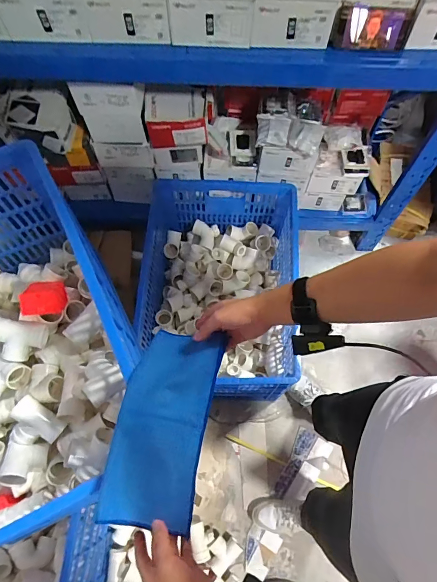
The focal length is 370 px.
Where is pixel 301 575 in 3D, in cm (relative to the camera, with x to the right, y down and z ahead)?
(27.1, 93.0, 108.1)

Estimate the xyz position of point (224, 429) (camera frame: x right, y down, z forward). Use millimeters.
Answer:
(23, 515, 1290)

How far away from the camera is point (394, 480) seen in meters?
0.40

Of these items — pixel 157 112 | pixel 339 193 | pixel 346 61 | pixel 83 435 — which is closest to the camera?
pixel 83 435

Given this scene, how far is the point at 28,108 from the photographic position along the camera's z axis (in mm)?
1054

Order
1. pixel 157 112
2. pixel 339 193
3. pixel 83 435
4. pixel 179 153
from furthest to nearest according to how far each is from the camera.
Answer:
pixel 339 193 → pixel 179 153 → pixel 157 112 → pixel 83 435

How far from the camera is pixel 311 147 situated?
3.674 ft

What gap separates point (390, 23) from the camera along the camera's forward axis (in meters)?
0.81

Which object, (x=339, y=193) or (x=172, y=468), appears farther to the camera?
(x=339, y=193)

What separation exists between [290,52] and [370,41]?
16.9 centimetres

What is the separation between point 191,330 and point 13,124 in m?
0.77

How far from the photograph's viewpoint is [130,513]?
482 millimetres

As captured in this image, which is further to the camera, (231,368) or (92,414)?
(231,368)

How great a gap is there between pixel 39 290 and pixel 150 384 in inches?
16.69

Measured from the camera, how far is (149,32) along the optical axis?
842 millimetres

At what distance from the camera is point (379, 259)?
41.1 centimetres

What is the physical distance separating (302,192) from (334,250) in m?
0.34

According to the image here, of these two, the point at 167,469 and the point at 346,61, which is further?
the point at 346,61

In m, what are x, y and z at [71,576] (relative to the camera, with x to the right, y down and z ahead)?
(-0.367, 0.718, 0.854)

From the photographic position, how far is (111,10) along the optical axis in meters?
0.80

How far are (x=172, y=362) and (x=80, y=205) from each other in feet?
3.27

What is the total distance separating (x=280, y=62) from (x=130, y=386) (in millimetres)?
767

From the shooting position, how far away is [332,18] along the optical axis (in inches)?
31.02
